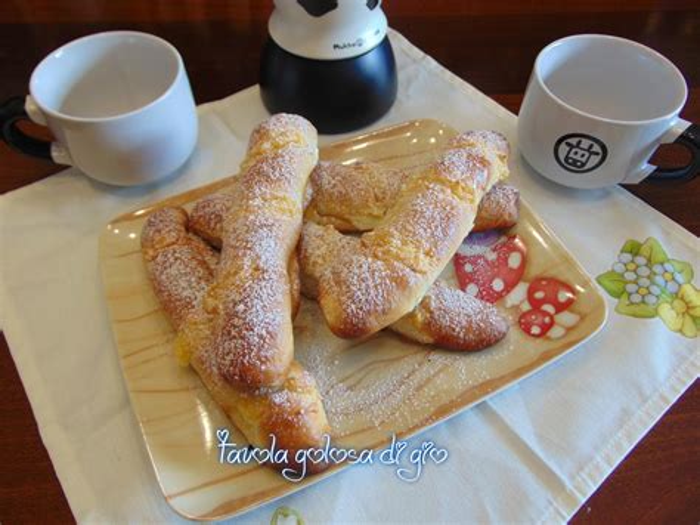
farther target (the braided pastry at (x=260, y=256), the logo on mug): logo on mug
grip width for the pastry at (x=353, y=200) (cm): 3.3
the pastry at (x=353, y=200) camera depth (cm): 44.3
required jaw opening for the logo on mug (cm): 2.7
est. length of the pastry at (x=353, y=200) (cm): 16.4
